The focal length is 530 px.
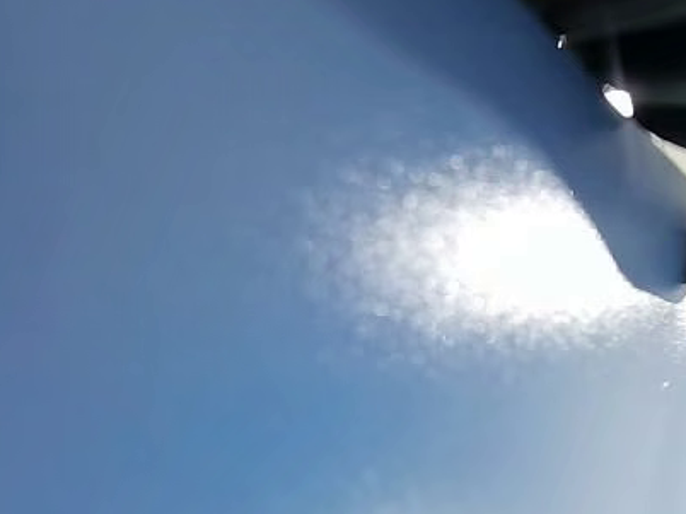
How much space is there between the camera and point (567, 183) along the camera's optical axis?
7.9cm

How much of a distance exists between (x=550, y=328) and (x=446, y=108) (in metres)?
0.04

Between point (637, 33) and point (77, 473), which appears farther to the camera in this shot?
point (637, 33)

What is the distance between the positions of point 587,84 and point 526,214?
0.078ft

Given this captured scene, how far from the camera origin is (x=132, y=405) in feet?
0.14

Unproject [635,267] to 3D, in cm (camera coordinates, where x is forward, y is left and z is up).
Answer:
(9.7, -5.6, -0.2)

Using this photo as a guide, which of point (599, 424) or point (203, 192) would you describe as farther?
point (599, 424)

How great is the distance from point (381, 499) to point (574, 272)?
0.05 m

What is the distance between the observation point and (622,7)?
0.06 metres

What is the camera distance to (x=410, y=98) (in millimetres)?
58

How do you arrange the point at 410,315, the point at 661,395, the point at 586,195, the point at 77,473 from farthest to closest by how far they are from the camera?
the point at 661,395
the point at 586,195
the point at 410,315
the point at 77,473

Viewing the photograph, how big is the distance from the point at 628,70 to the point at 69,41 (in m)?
0.06

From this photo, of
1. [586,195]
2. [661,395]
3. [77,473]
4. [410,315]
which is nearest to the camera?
[77,473]

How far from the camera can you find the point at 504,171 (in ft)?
0.23

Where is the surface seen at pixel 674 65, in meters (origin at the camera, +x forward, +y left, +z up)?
(0.060, -0.039, 0.023)

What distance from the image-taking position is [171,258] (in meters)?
0.04

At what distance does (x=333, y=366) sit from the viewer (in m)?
0.06

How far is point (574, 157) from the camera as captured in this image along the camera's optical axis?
7.9cm

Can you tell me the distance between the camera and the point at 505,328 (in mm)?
73

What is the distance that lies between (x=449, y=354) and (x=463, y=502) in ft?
0.07

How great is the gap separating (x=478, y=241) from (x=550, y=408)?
0.03 meters

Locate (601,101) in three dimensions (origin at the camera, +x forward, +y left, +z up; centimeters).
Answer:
(8.2, -4.1, 2.5)

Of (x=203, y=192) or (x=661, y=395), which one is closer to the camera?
(x=203, y=192)
